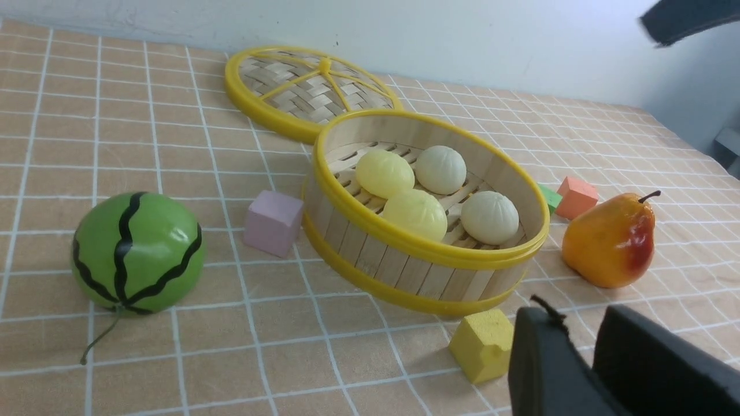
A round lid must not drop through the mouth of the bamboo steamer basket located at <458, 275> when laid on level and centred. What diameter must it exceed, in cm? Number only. 21.0
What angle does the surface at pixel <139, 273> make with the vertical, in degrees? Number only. 25
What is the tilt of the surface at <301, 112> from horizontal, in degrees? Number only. 14
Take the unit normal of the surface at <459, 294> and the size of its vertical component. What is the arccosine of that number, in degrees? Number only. 89
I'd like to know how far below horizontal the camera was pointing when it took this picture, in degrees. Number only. 34
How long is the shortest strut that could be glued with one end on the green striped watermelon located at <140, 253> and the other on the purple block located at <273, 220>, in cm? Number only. 6.9
